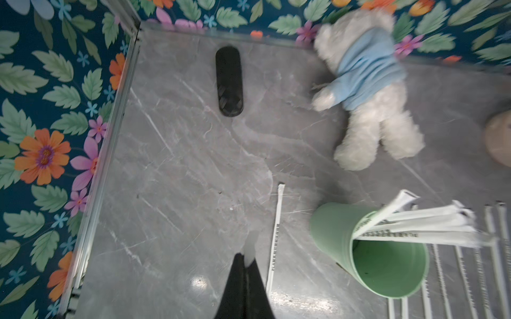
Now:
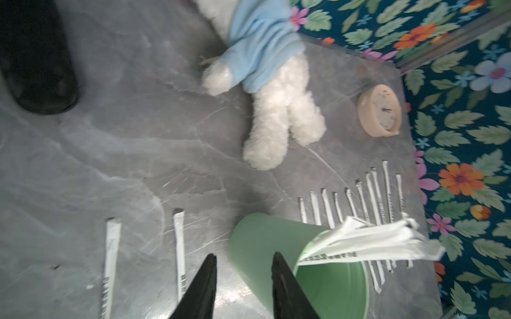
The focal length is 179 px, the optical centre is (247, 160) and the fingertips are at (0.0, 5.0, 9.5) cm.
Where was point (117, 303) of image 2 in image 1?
[241, 224]
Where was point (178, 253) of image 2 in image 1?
[277, 210]
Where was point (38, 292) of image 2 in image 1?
[212, 202]
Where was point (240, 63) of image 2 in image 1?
[343, 89]
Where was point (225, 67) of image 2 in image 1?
[330, 92]
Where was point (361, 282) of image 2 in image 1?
[422, 262]
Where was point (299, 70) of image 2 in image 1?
[395, 94]
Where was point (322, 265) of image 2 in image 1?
[385, 242]
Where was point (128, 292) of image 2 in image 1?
[247, 220]
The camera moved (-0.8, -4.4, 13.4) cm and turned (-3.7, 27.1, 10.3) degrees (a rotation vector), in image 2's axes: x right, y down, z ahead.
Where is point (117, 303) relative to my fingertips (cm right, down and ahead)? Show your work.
Match in image 1: (241, 224)
Lens distortion: small
Corrected for the turn = (241, 224) rotated by (3.7, -27.1, -10.3) degrees = (162, 226)
Shift in y = 226 - 303 = -77 px
Pixels from centre = 226 - 160 = 66 px
Depth = (focal length · move down - pixels from centre · move ahead) / shift = (179 · (-4.4) - 66 · 13.4) / (-77) = (-787.6 - 884.4) / (-77) = -1672 / (-77) = 21.7 cm
Right of the camera ≈ -15.8 cm
Down from the camera ≈ 16.4 cm
Offset = (right, down, depth) - fingertips = (-15.8, 16.4, 21.7) - (0.0, 5.0, 9.5) = (-15.8, 11.4, 12.2) cm
If I closed now, would that point be between the fingertips? no
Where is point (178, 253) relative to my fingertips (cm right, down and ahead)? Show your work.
Match in image 1: (277, 210)
Lens distortion: small
Corrected for the turn = (277, 210) rotated by (3.7, -27.1, -10.3) degrees = (199, 200)
Shift in y = 200 - 253 = -53 px
Pixels from centre = 200 - 160 = 40 px
Depth = (focal length · move down - pixels from centre · move ahead) / shift = (179 · (-4.4) - 40 · 13.4) / (-53) = (-787.6 - 536) / (-53) = -1323.6 / (-53) = 25.0 cm
Right of the camera ≈ -9.5 cm
Down from the camera ≈ 12.1 cm
Offset = (right, down, depth) - fingertips = (-9.5, 12.1, 25.0) - (0.0, 5.0, 9.5) = (-9.5, 7.1, 15.5) cm
If I closed now, would that point be between the fingertips? no
